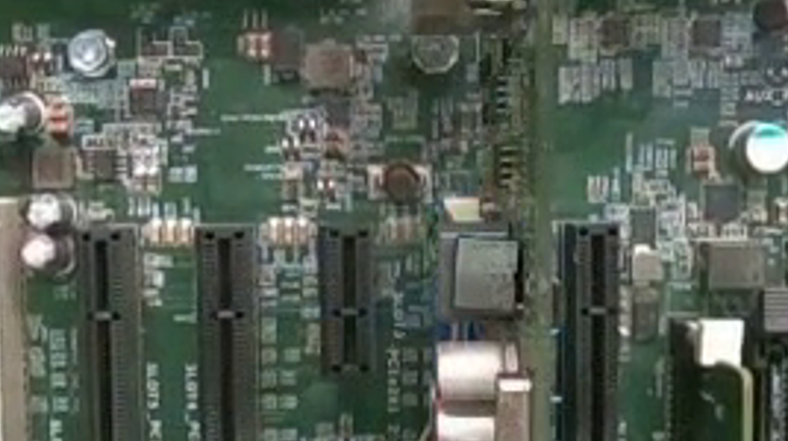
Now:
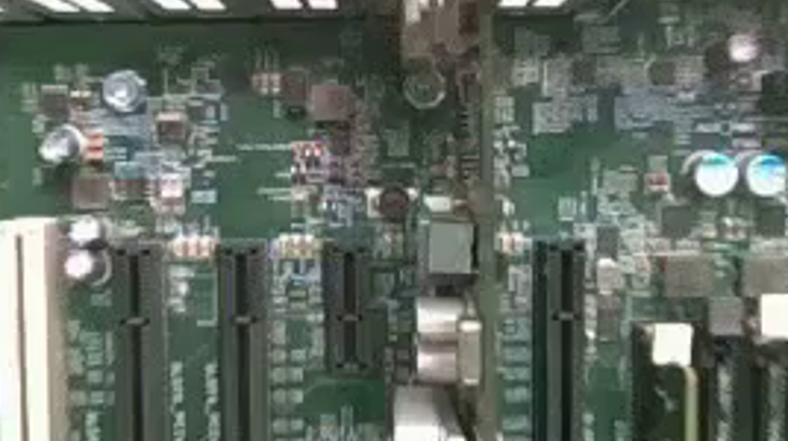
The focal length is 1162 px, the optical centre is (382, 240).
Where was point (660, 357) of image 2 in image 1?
[707, 357]
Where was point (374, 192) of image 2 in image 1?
[378, 169]
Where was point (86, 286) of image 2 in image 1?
[47, 276]
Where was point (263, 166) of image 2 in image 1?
[250, 139]
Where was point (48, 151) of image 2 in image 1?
[4, 122]
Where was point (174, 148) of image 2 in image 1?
[149, 119]
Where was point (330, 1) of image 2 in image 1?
out of view
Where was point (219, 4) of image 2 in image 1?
out of view
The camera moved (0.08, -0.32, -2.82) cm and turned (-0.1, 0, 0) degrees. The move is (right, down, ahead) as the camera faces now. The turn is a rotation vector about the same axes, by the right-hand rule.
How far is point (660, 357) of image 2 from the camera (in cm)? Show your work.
Same point in image 1: (707, 357)
Lens distortion: small
Corrected for the turn = (707, 357) rotated by (0.1, 0, 0) degrees = (707, 355)
Parallax in x = 707 - 660 = 47 px
Pixels from centre = 707 - 382 = 325 px
Depth = (focal length * move right - pixels from centre * move ahead) / parallax = (1162 * 0.08 - 325 * (-2.82)) / 47 = (92.96 - (-916.5)) / 47 = 1009.46 / 47 = 21.5 cm
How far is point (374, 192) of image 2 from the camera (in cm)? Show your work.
Same point in image 1: (378, 169)
Lens distortion: small
Corrected for the turn = (378, 169) rotated by (0.1, 0, 0) degrees = (378, 167)
Parallax in y = 167 - 192 = -25 px
Pixels from centre = 167 - 240 = -73 px
Depth = (focal length * move down - pixels from centre * move ahead) / parallax = (1162 * (-0.32) - (-73) * (-2.82)) / (-25) = (-371.84 - 205.86) / (-25) = -577.7 / (-25) = 23.1 cm
